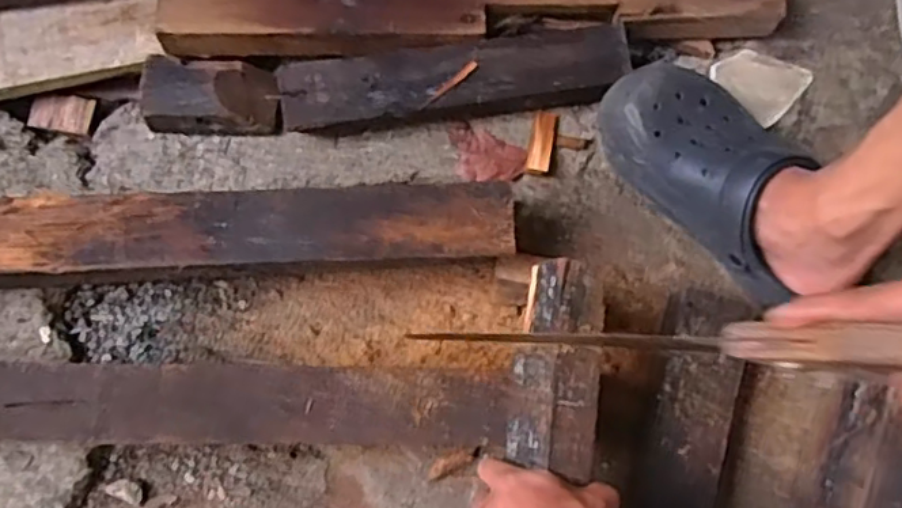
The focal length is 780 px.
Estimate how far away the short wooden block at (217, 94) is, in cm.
70.2
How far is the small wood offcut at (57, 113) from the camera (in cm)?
73.4
